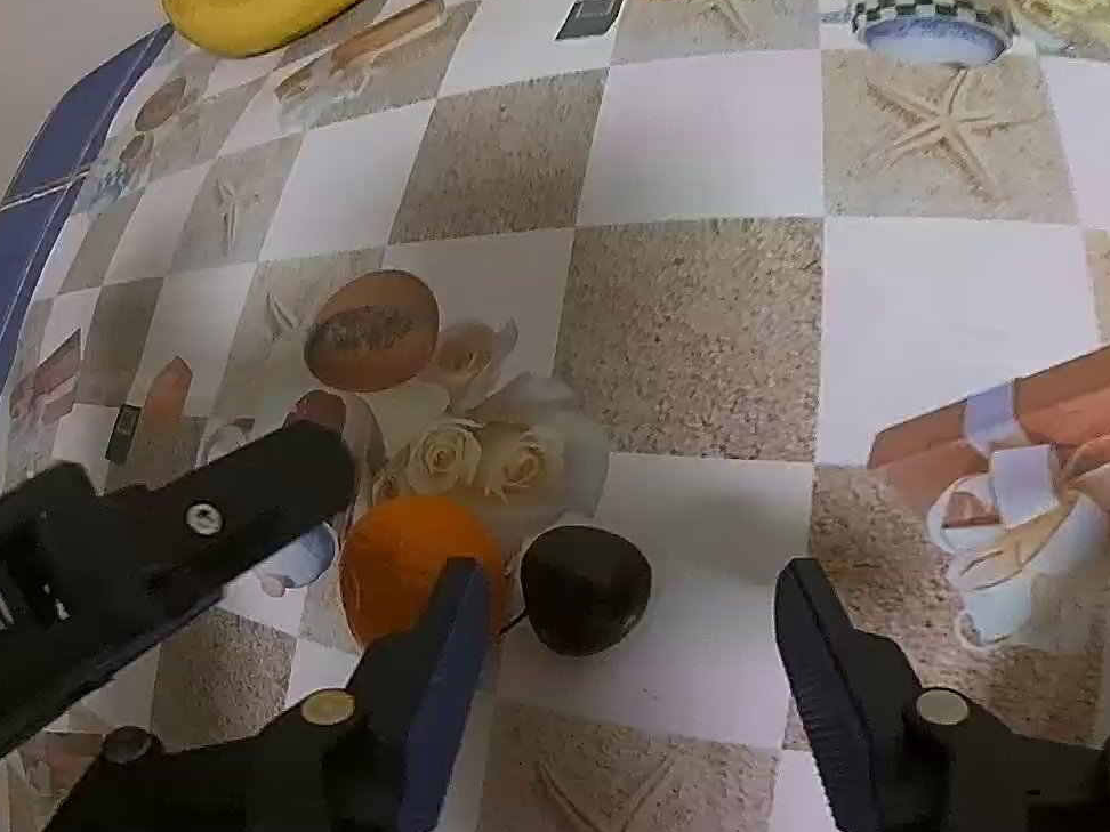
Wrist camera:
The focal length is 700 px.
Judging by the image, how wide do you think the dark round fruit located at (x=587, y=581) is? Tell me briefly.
Best guess: 2.6 centimeters.

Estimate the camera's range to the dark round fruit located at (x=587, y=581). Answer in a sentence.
I'd estimate 13.6 centimeters.

